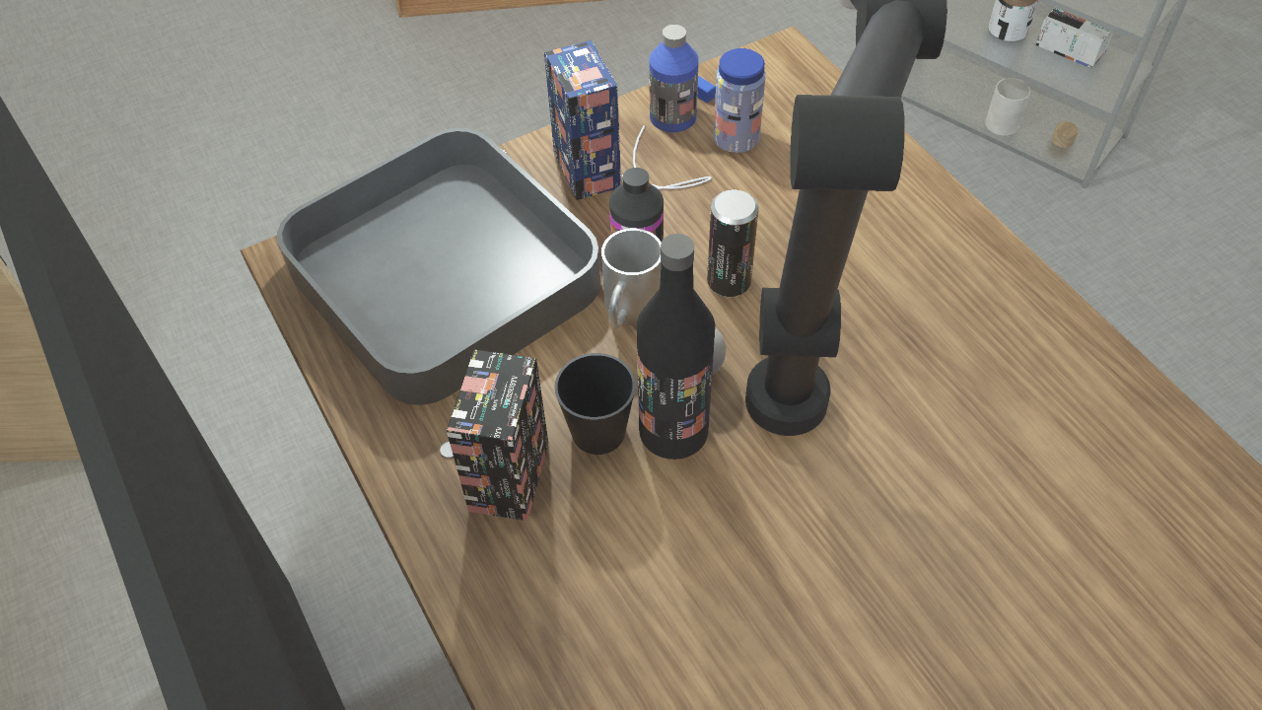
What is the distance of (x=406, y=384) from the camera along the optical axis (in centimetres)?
125.7

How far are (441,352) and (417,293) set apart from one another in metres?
0.096

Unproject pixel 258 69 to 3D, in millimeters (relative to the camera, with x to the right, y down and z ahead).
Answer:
(-930, -713, 2877)

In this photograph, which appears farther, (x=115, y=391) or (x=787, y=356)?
(x=787, y=356)

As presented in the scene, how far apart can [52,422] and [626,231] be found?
1.334 m

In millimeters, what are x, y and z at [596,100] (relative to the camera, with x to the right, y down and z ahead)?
(-40, -299, 1352)

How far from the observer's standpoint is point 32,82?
2.864 m

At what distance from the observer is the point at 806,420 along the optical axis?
1.232 metres

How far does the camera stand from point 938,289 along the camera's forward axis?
1373mm

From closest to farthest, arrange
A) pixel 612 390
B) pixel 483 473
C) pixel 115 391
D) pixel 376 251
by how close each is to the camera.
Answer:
1. pixel 115 391
2. pixel 483 473
3. pixel 612 390
4. pixel 376 251

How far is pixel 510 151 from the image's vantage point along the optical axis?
1.527 m

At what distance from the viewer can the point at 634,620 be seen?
1.132 m

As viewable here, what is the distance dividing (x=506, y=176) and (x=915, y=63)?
1683mm

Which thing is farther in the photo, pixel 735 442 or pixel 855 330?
pixel 855 330

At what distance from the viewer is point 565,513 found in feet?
3.951

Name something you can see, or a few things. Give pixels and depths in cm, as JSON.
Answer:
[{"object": "mug", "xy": [626, 286], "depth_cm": 129.4}]

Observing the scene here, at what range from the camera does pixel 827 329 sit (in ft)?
3.704

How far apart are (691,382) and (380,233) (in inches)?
20.37
